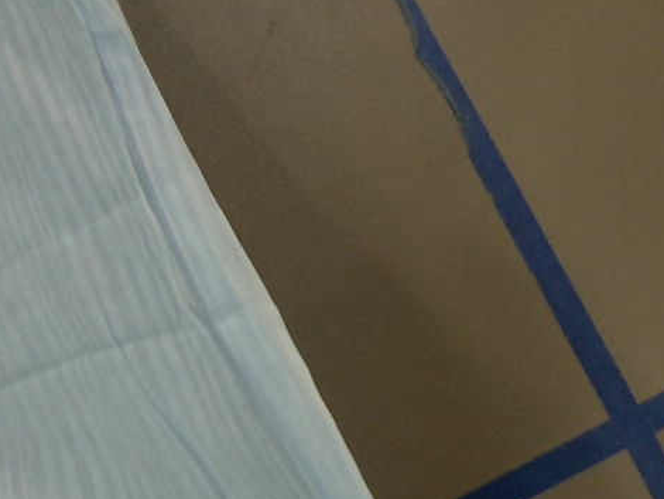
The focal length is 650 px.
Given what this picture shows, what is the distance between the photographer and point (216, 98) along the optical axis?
233 mm

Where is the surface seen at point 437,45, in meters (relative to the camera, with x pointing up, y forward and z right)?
(0.071, 0.231, 0.037)

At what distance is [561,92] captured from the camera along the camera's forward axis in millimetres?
225

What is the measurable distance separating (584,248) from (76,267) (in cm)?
16.4

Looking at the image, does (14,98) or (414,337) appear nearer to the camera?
(414,337)

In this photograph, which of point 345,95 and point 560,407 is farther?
point 345,95

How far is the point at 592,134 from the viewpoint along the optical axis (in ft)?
0.726

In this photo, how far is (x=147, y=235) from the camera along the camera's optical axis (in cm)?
20.5

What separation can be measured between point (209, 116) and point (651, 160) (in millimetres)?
152

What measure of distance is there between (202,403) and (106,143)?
0.093 metres

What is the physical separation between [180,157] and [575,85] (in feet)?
0.448

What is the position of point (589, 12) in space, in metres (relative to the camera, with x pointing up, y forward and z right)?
(0.083, 0.230, 0.091)

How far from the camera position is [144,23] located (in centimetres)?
24.0

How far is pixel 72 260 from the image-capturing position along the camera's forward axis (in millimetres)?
210

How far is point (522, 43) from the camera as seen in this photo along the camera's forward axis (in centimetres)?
22.9

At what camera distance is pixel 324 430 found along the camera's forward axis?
0.186 meters

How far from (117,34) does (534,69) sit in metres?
0.146

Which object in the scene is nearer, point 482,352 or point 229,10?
point 482,352

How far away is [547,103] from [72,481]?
19.5 centimetres

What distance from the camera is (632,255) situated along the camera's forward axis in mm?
213

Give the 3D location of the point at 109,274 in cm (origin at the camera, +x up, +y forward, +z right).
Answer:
(-0.8, 20.4, -6.9)
